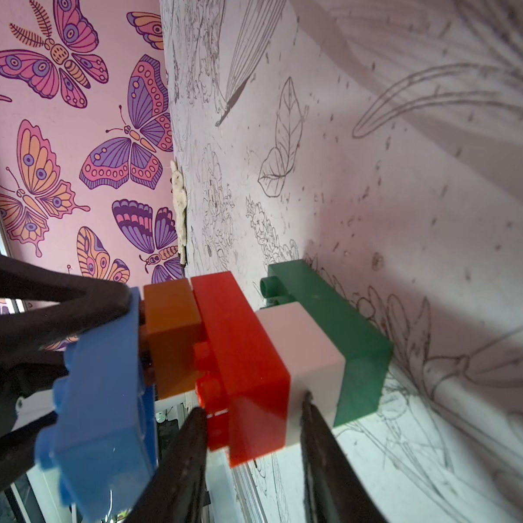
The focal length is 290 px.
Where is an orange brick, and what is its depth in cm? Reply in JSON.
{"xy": [170, 334], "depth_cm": 10.5}
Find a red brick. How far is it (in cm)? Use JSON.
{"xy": [246, 353], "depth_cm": 9.5}
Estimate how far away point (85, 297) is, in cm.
10.8
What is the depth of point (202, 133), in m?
0.338
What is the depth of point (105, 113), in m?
0.638
